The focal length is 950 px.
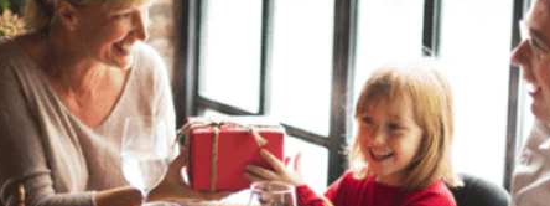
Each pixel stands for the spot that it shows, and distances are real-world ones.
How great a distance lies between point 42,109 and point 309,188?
0.68m

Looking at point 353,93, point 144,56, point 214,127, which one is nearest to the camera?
point 214,127

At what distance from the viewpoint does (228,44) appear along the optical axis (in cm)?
421

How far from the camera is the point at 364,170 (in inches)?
92.1

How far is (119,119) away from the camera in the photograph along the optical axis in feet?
7.98

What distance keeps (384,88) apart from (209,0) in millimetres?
2198

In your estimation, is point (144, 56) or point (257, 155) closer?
point (257, 155)

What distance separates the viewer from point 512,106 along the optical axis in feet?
9.26

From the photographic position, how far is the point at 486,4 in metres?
2.96

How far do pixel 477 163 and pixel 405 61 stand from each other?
91cm

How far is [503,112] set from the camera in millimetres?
2907

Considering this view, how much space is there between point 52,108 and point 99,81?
6.4 inches

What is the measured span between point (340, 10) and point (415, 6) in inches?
13.1

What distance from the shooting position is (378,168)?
224 centimetres

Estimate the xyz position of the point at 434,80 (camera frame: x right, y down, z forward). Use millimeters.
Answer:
(365, -53, 2238)

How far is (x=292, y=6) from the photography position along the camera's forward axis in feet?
12.5

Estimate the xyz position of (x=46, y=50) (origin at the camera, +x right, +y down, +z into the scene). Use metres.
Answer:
(-0.58, -0.13, 2.38)

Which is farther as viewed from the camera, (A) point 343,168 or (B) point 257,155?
(A) point 343,168

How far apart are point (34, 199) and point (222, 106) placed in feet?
6.67

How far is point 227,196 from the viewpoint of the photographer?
84.2 inches

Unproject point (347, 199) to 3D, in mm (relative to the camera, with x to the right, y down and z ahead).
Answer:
(176, 235, 2365)

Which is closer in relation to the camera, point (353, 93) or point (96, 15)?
point (96, 15)

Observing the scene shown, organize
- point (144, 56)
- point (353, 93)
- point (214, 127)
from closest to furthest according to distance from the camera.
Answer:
1. point (214, 127)
2. point (144, 56)
3. point (353, 93)
